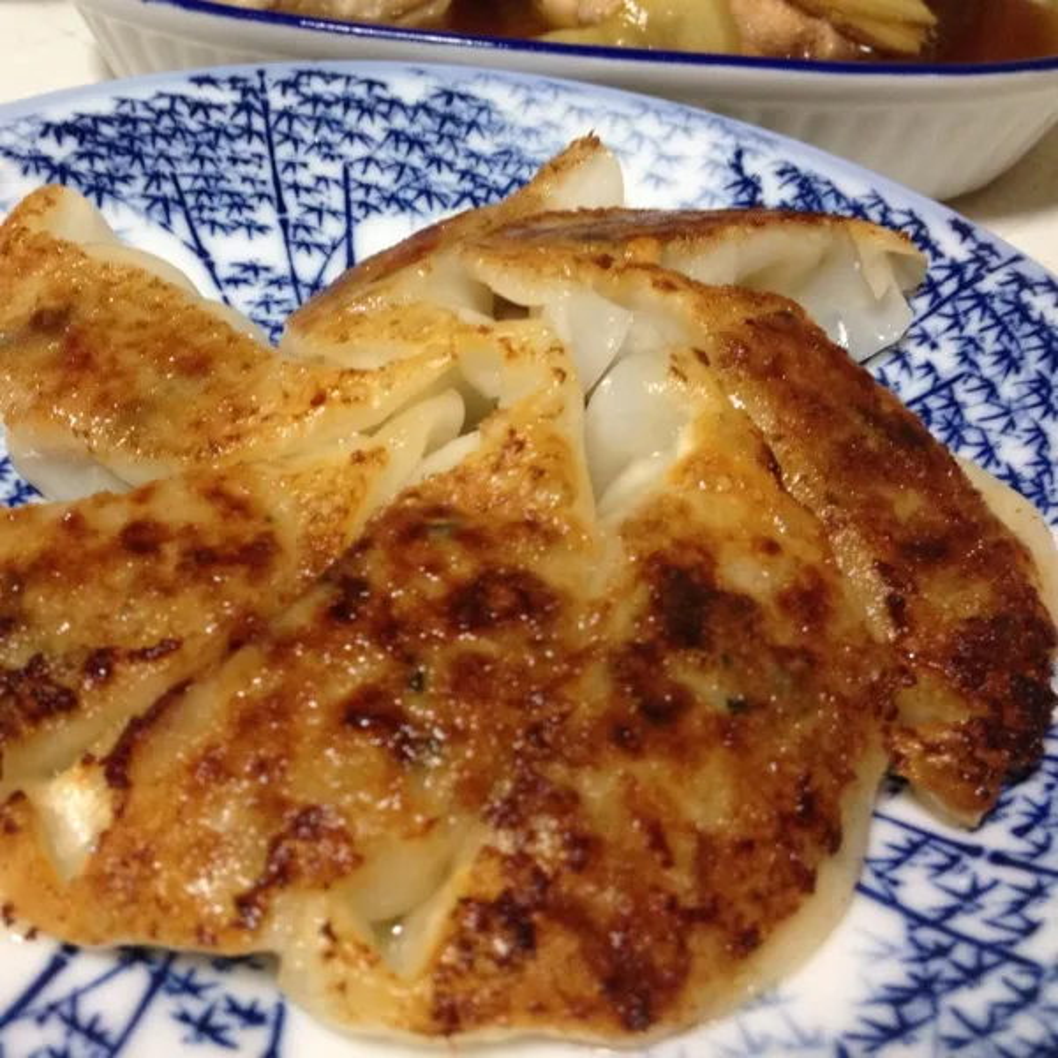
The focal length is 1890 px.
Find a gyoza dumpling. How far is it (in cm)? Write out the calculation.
Pixel: (766, 260)
Opposite edges: (512, 224), (914, 288)
Size in pixels = sqrt((914 - 512)^2 + (288 - 224)^2) = 407 px
Actual size: about 7.5 cm
Distance = focal length * actual size / size in pixels = 1890 * 7.5 / 407 = 34.8 cm
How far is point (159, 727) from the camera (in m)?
0.266
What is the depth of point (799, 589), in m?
0.286
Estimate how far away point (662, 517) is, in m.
0.287
